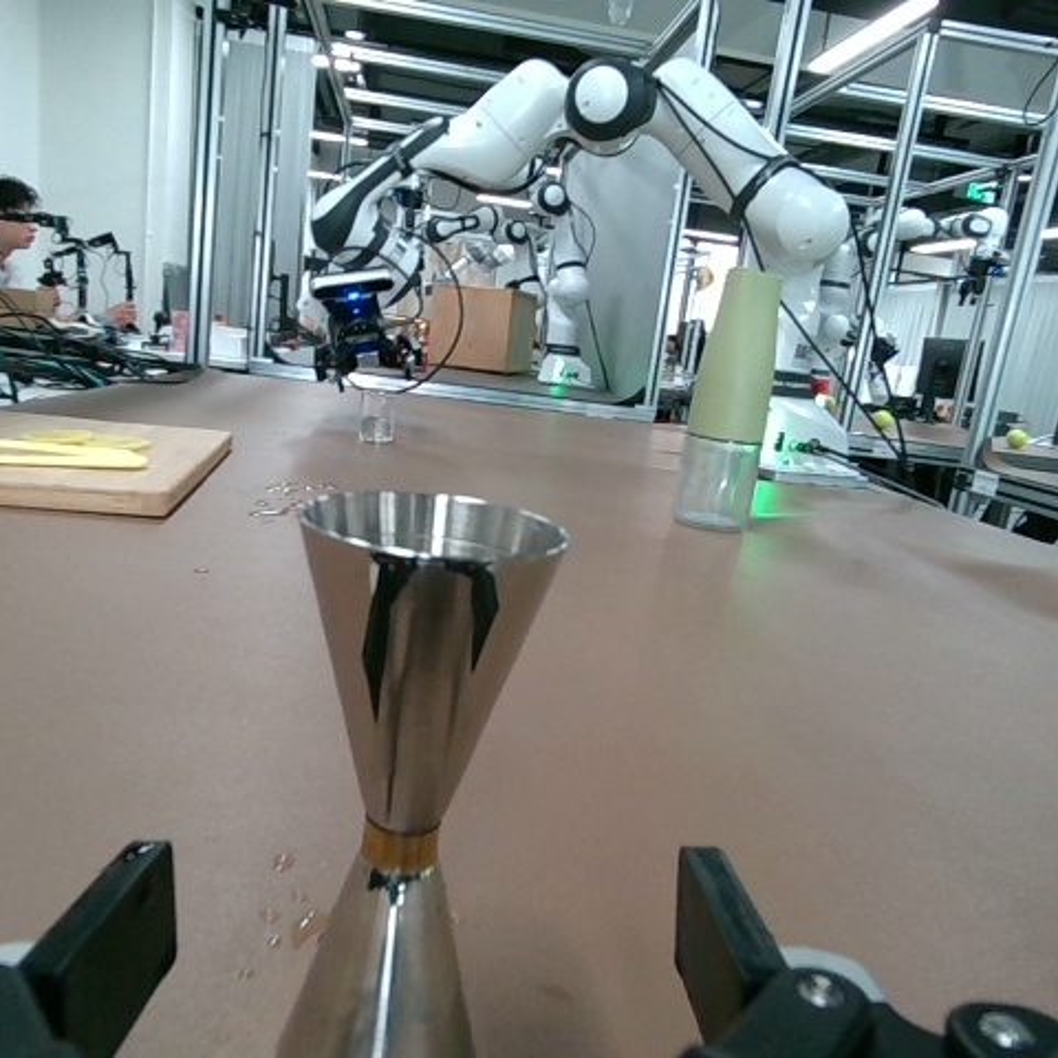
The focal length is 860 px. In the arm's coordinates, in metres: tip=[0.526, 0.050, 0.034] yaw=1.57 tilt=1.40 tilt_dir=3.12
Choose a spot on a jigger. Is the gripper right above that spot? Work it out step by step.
Jigger: at (428, 583)
Going straight down, the gripper lands at: (429, 861)
Error right in the image ≈ -0.004 m
Error up in the image ≈ -0.017 m (as if seen from straight overhead; perspective puts the point's pixel above the landing spot)
Image right, in the arm's axes = (cos(yaw), sin(yaw)) = (cos(1.57), sin(1.57)) = (0.001, 1.000)
Image up, in the arm's axes = (-sin(yaw), cos(yaw)) = (-1.000, 0.001)
Move = error right × image right + error up × image up = -0.004 × (0.001, 1.000) + (-0.017) × (-1.000, 0.001) = (0.017, -0.004) m
Goal = tip + move = (0.526, 0.050) + (0.017, -0.004) = (0.543, 0.046) m
Distance to move = √(0.017² + (-0.004)²) = 0.017 m
Lined up (within 0.02 m)? 0.017 < 0.02, so yes
